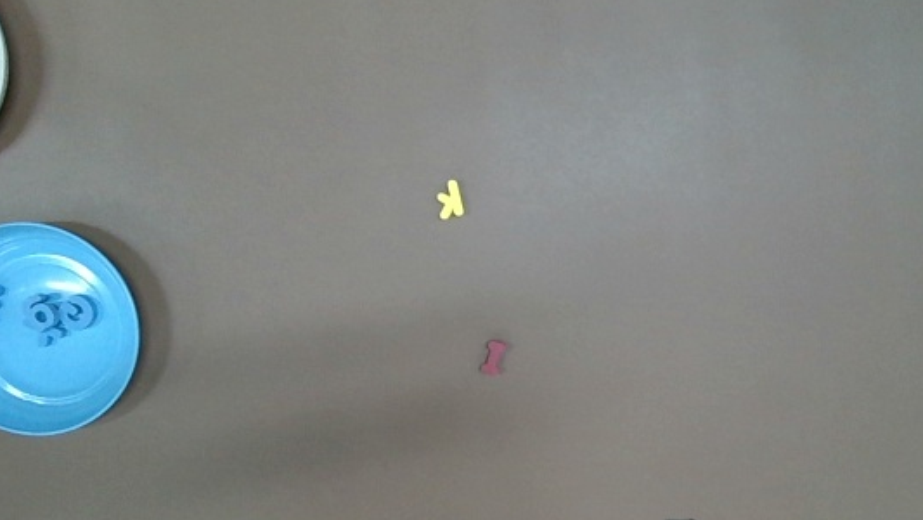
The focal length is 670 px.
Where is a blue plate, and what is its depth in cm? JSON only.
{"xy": [45, 309], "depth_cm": 61.5}
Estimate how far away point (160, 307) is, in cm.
63.1
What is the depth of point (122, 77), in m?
0.609
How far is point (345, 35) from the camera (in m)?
0.605
